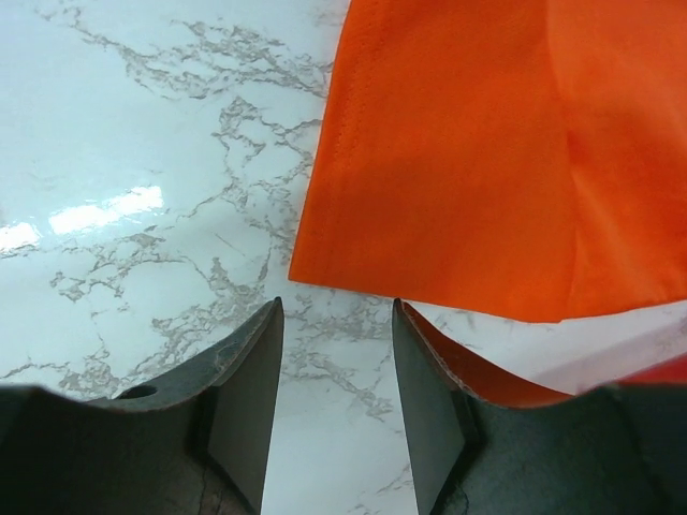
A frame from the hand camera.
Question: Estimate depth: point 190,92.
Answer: 14.2 cm

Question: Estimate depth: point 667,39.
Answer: 18.6 cm

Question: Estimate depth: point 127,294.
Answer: 15.9 cm

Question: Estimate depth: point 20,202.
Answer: 13.9 cm

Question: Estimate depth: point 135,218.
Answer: 15.0 cm

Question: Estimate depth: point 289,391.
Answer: 19.4 cm

